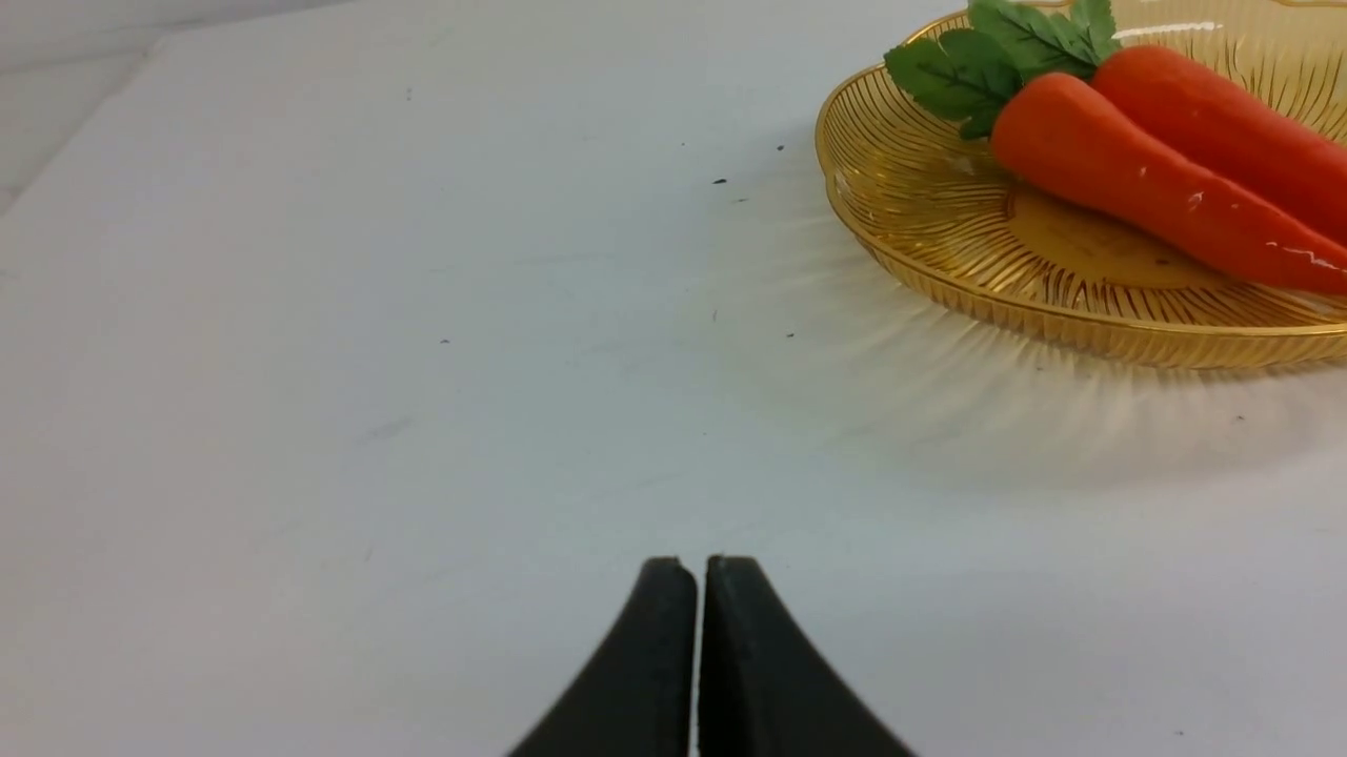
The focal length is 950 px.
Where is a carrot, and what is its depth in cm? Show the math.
Pixel: (1068, 140)
Endpoints: (1009, 102), (1311, 291)
Apparent size = √((1311 - 1009)² + (291 - 102)²) = 356 px
Real size ≈ 12.7 cm
Distance = focal length × real size / apparent size = 950 × 12.7 / 356 = 33.9 cm
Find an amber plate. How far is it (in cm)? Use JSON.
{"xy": [1031, 264], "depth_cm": 35.6}
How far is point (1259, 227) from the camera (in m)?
0.310
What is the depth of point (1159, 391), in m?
0.306
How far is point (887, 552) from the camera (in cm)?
27.1
